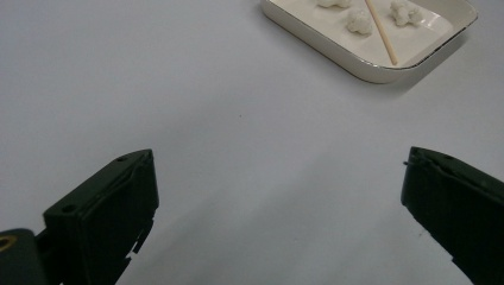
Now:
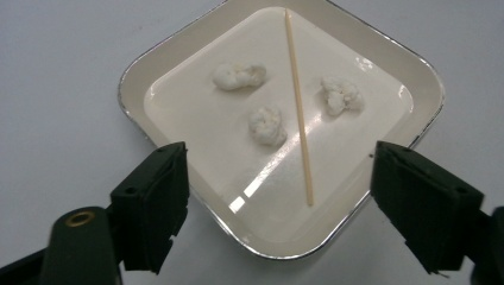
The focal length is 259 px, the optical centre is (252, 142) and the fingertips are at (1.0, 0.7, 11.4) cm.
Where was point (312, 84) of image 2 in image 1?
[381, 11]
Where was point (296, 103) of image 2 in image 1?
[373, 18]
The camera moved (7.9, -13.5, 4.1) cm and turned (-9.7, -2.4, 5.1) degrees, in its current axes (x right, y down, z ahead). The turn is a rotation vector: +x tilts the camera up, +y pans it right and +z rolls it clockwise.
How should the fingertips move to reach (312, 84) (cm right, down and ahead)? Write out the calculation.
Same point in image 1: (381, 11)
Lens distortion: small
With the camera's turn undone = (381, 11) rotated by (9.7, 2.4, -5.1) degrees = (395, -68)
Disparity in y = -68 - 84 = -152 px
Pixels from centre = -68 - 142 = -210 px
Depth = (focal length * move down - pixels from centre * move ahead) / disparity = (259 * (-13.5) - (-210) * 4.1) / (-152) = (-3496.5 - (-861)) / (-152) = -2635.5 / (-152) = 17.3 cm
Right of the camera = (x - centre x) * depth / focal length = (312 - 252) * 17.3 / 259 = 4.0 cm
Down from the camera = (y - centre y) * depth / focal length = (84 - 142) * 17.3 / 259 = -3.9 cm
From the fingertips = (right, down, depth) - fingertips = (4.0, -3.9, 17.3) - (1.0, 0.7, 11.4) = (3.0, -4.6, 5.9) cm
If I closed now, would that point be between the fingertips? no
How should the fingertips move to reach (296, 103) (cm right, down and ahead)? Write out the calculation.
Same point in image 1: (373, 18)
Lens distortion: small
With the camera's turn undone = (373, 18) rotated by (9.7, 2.4, -5.1) degrees = (386, -58)
Disparity in y = -58 - 103 = -161 px
Pixels from centre = -58 - 142 = -200 px
Depth = (focal length * move down - pixels from centre * move ahead) / disparity = (259 * (-13.5) - (-200) * 4.1) / (-161) = (-3496.5 - (-820)) / (-161) = -2676.5 / (-161) = 16.6 cm
Right of the camera = (x - centre x) * depth / focal length = (296 - 252) * 16.6 / 259 = 2.8 cm
Down from the camera = (y - centre y) * depth / focal length = (103 - 142) * 16.6 / 259 = -2.5 cm
From the fingertips = (right, down, depth) - fingertips = (2.8, -2.5, 16.6) - (1.0, 0.7, 11.4) = (1.8, -3.2, 5.2) cm
If I closed now, would that point be between the fingertips? no
